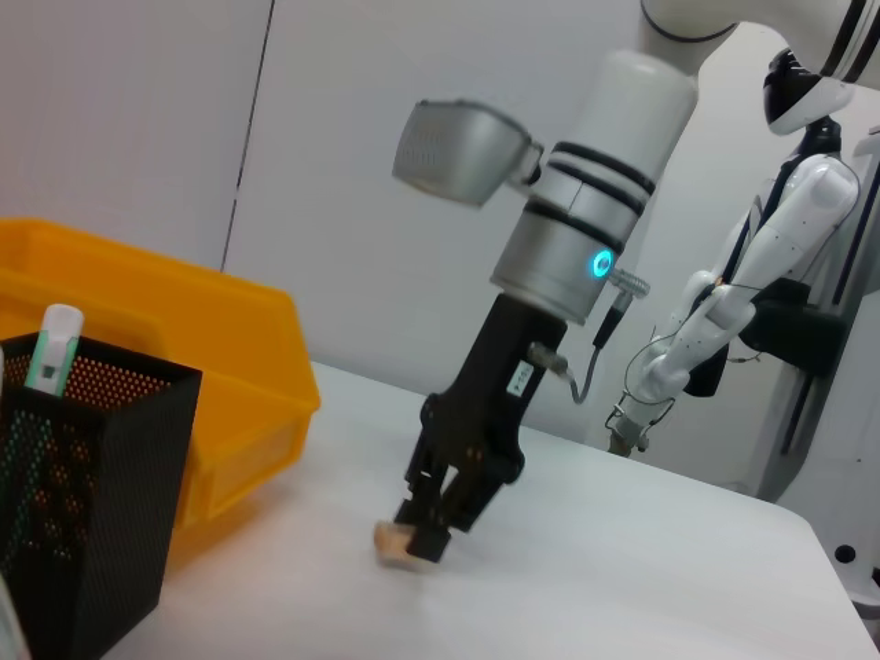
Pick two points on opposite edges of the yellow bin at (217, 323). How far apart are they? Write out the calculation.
Physical span ≈ 21.0 cm
Edges: (61, 227), (284, 467)
Span in the image = √((284 − 61)² + (467 − 227)²) = 328 px
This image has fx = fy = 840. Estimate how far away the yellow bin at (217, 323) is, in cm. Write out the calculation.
Distance = focal length × physical span / span in the image = 840 × 21.0 / 328 = 53.8 cm
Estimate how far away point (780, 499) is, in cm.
189.4
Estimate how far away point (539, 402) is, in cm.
80.2
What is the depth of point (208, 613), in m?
0.380
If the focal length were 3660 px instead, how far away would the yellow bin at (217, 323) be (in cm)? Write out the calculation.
Distance = focal length × physical span / span in the image = 3660 × 21.0 / 328 = 234.3 cm
